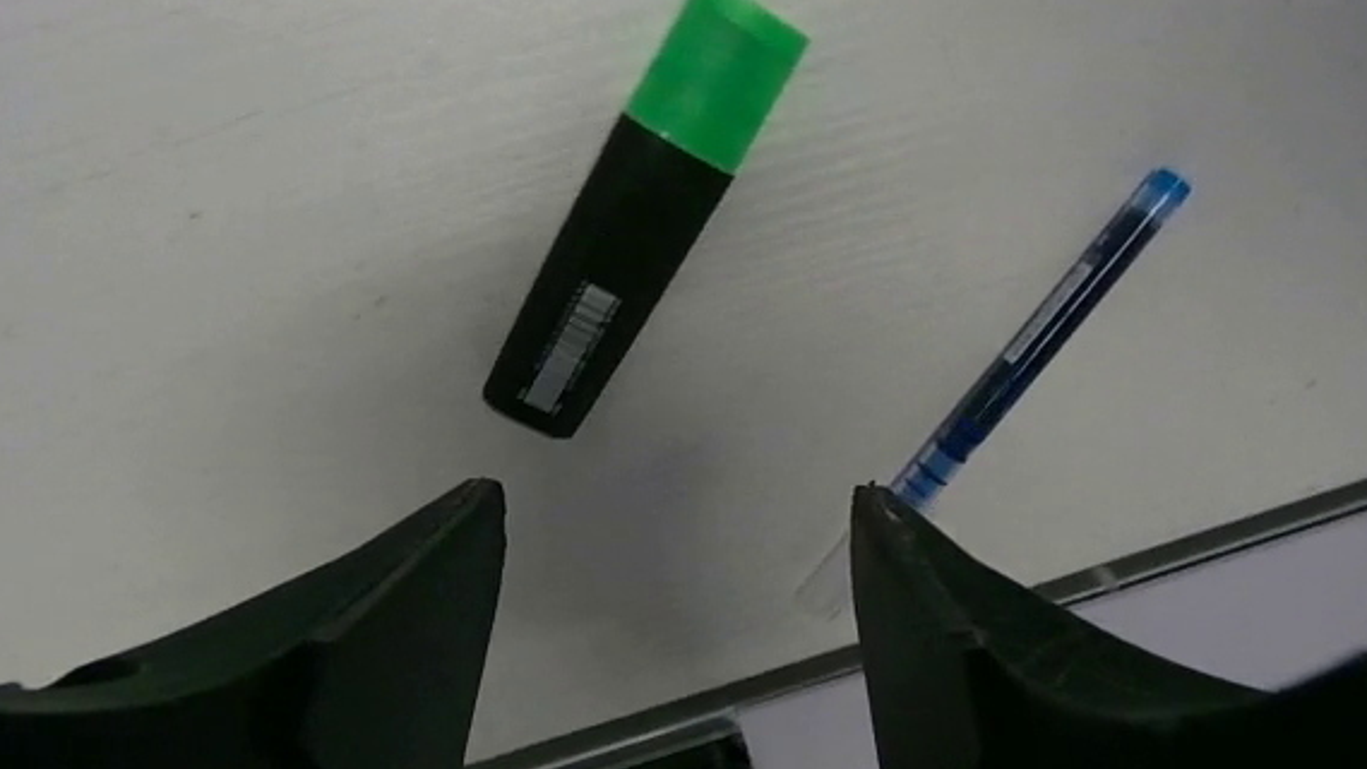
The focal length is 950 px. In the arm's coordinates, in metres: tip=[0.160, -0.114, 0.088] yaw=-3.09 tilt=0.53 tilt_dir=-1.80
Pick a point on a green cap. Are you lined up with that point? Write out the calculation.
Green cap: pixel (729, 54)
Spot straight below the gripper: (635, 354)
Offset right in the image ≈ 0.019 m
Offset up in the image ≈ 0.066 m
Image right, in the arm's axes = (cos(yaw), sin(yaw)) = (cos(-3.09), sin(-3.09)) = (-0.999, -0.052)
Image up, in the arm's axes = (-sin(yaw), cos(yaw)) = (0.052, -0.999)
Move = offset right × image right + offset up × image up = 0.019 × (-0.999, -0.052) + 0.066 × (0.052, -0.999) = (-0.016, -0.067) m
Target = tip + move = (0.160, -0.114) + (-0.016, -0.067) = (0.144, -0.181) m
Length of the move = √((-0.016)² + (-0.067)²) = 0.069 m
Lined up (within 0.02 m)? 0.069 ≥ 0.02, so no
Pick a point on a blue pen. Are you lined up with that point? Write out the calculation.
Blue pen: pixel (1161, 195)
Spot straight below the gripper: (635, 354)
Offset right in the image ≈ 0.125 m
Offset up in the image ≈ 0.034 m
Image right, in the arm's axes = (cos(yaw), sin(yaw)) = (cos(-3.09), sin(-3.09)) = (-0.999, -0.052)
Image up, in the arm's axes = (-sin(yaw), cos(yaw)) = (0.052, -0.999)
Move = offset right × image right + offset up × image up = 0.125 × (-0.999, -0.052) + 0.034 × (0.052, -0.999) = (-0.123, -0.040) m
Target = tip + move = (0.160, -0.114) + (-0.123, -0.040) = (0.037, -0.154) m
Length of the move = √((-0.123)² + (-0.040)²) = 0.129 m
Lined up (within 0.02 m)? 0.129 ≥ 0.02, so no
